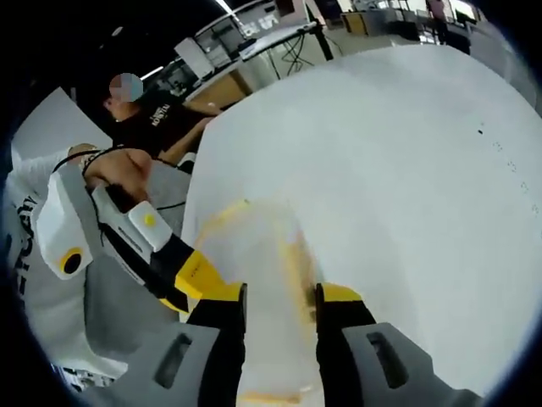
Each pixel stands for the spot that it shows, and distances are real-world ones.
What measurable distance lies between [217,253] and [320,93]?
382 mm

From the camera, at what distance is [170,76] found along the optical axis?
94.28 inches

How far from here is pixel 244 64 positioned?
4.690ft

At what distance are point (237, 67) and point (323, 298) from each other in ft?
6.639

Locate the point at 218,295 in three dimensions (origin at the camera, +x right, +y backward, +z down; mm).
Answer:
(-32, -85, 49)

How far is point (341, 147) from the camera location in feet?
0.776

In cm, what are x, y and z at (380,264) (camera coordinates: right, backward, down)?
(10.1, -14.8, 5.7)

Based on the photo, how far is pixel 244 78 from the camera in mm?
1547

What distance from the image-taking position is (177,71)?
240.2 cm

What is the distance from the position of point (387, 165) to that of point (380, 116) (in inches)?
4.25

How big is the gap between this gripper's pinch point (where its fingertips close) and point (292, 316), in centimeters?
6.9

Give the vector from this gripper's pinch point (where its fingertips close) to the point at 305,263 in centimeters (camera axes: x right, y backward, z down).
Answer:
(1.9, -5.8, 0.6)

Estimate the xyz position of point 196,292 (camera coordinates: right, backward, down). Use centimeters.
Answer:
(-5.2, -9.6, 5.5)

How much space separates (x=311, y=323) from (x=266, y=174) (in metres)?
0.219

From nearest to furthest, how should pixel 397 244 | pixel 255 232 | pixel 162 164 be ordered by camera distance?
1. pixel 397 244
2. pixel 255 232
3. pixel 162 164

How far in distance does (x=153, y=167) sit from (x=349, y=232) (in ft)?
1.440

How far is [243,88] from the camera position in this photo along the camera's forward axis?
1618mm

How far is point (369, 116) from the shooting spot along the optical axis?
0.793 ft

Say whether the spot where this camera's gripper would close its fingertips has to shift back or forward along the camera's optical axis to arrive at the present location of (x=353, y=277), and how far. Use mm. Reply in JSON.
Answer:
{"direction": "forward", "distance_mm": 27}

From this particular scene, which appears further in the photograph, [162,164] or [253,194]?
[162,164]

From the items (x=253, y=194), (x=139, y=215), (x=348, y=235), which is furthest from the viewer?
(x=253, y=194)

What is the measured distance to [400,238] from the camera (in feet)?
0.489

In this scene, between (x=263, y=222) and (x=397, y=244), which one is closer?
(x=397, y=244)

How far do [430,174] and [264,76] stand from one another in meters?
2.118

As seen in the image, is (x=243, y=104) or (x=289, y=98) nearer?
(x=289, y=98)

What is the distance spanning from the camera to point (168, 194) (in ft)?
1.228

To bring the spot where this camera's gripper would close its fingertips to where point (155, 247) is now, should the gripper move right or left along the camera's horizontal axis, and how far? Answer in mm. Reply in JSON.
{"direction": "left", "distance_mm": 85}
